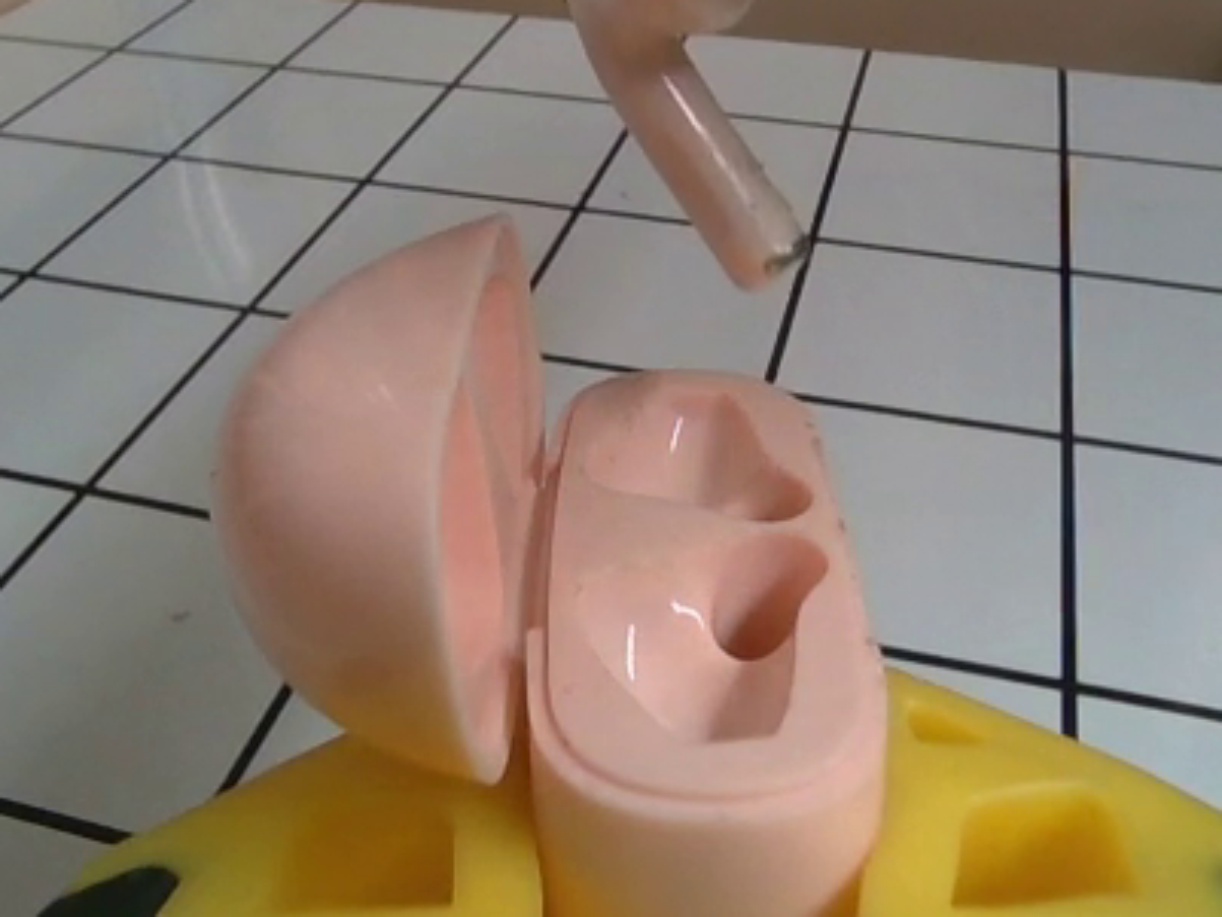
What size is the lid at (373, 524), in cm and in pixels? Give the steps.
Actual span ≈ 3.0 cm
Endpoints: (355, 733), (397, 250)
Span in pixels = √((397 - 355)² + (733 - 250)²) = 485 px
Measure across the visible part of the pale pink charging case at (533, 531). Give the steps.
Actual span ≈ 4.4 cm
Endpoints: (317, 304), (857, 871)
Span in pixels = √((857 - 317)² + (871 - 304)²) = 783 px
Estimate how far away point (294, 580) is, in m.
0.06
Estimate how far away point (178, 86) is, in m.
0.62
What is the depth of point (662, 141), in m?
0.08
